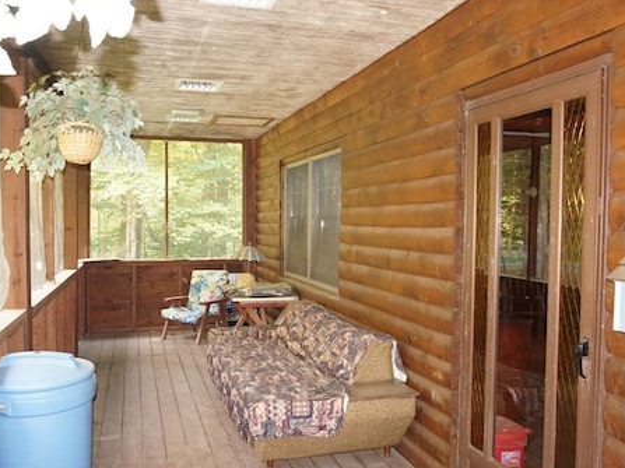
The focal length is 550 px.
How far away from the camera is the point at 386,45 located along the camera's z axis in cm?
348

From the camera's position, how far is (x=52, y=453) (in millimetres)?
2104

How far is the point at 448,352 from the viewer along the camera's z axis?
2977mm

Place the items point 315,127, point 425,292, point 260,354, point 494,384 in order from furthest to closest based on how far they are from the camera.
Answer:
1. point 315,127
2. point 260,354
3. point 425,292
4. point 494,384

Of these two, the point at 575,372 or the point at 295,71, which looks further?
the point at 295,71

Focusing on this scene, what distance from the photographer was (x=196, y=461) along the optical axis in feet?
10.4

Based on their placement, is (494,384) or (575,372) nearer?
(575,372)

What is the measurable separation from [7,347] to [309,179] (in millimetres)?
3259

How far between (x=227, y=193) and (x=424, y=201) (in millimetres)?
6130

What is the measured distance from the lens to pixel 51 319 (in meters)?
4.01

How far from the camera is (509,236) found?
108 inches

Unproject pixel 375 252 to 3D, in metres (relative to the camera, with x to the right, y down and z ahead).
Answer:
(0.43, 0.13, 3.85)

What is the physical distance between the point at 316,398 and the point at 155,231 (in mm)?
6093

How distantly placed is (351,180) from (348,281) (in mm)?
781

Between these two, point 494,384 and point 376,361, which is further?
point 376,361

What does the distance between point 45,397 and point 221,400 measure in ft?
7.37

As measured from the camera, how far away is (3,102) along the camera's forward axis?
3.01 m

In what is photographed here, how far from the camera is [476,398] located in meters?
2.80

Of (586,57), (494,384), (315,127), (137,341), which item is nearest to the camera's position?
(586,57)

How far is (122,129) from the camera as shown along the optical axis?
2774 millimetres

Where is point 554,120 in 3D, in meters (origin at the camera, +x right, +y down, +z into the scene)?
(0.96, -0.45, 2.29)

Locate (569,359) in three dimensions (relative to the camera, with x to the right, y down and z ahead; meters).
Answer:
(1.00, 0.49, 2.22)

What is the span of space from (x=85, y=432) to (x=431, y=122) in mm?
2371
